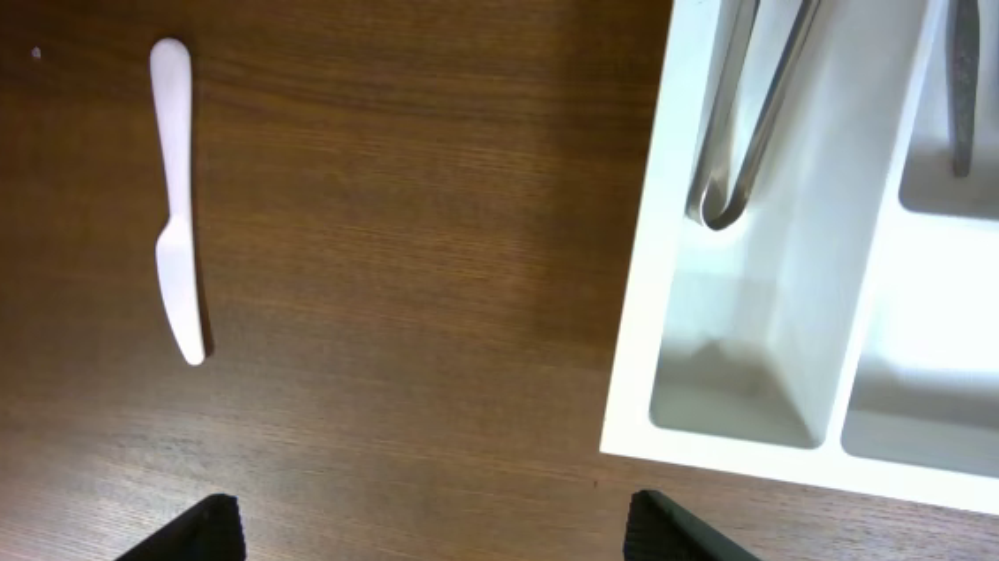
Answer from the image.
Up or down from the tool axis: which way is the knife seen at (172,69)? Up.
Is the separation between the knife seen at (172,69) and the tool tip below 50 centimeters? Yes.
